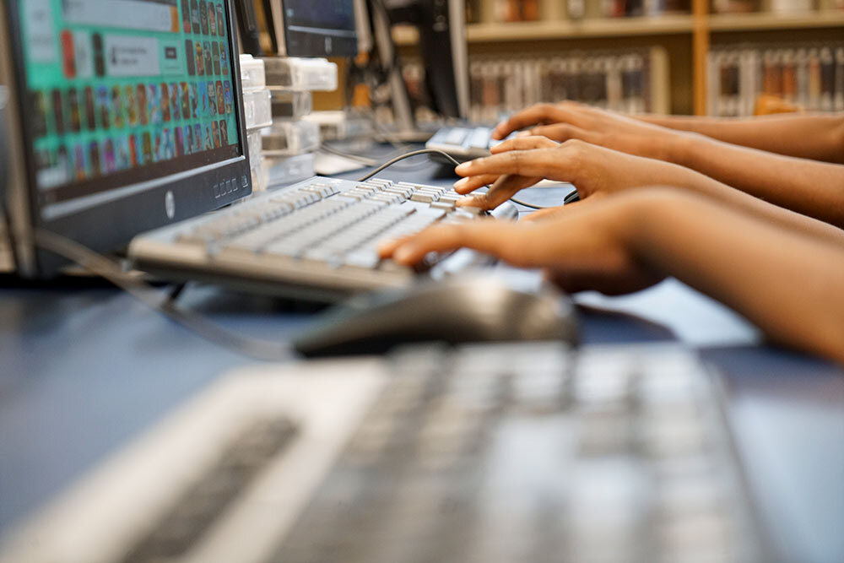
1. Estimate the distance from the camera to the white plastic case @ <300, 73>. A rough figure will do.
1200 mm
2. dist the gray keyboard @ <301, 238> to the computer mouse @ <443, 316>? A rough figure will do.
134 mm
3. Depth to the computer mouse @ <443, 316>, please. A rough figure will do.
592 mm
4. Estimate the camera's range to the gray keyboard @ <301, 238>. A rough figure will do.
695 mm
5. The computer mouse @ <443, 316>, length end to end? A rough figure will do.
129 mm
